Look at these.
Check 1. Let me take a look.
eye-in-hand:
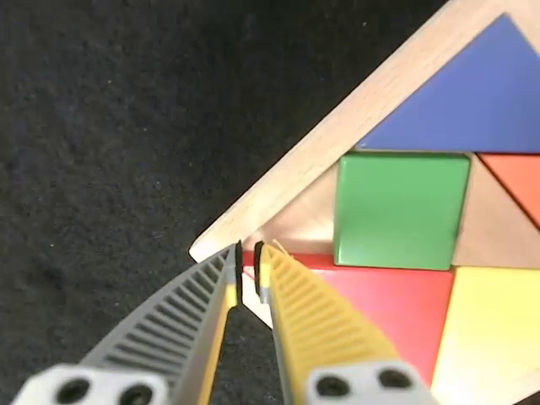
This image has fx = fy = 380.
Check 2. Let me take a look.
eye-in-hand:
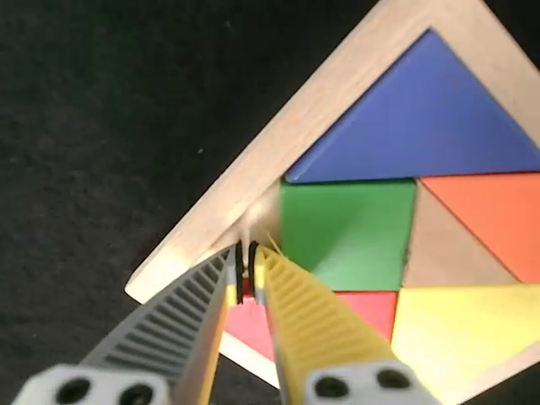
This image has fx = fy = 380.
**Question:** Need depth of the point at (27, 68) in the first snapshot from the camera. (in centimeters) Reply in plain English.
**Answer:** 11.6 centimetres.

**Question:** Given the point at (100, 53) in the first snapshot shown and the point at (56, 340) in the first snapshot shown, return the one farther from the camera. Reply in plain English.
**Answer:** My answer is the point at (56, 340) in the first snapshot shown.

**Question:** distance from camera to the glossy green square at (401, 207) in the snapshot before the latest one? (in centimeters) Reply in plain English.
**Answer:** Close to 11.9 centimetres.

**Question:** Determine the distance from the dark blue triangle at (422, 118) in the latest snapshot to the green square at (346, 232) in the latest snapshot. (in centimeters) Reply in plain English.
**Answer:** I get 4.1 centimetres.

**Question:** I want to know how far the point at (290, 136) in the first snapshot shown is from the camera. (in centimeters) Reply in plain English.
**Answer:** Looks like 11.7 centimetres.

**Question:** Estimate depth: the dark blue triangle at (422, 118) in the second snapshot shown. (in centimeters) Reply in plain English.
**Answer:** Somewhere near 10.6 centimetres.

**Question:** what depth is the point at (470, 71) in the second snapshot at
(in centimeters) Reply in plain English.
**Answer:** Roughly 10.1 centimetres from the viewpoint.

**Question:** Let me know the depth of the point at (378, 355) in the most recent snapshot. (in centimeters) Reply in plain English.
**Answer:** Roughly 8.2 centimetres from the viewpoint.

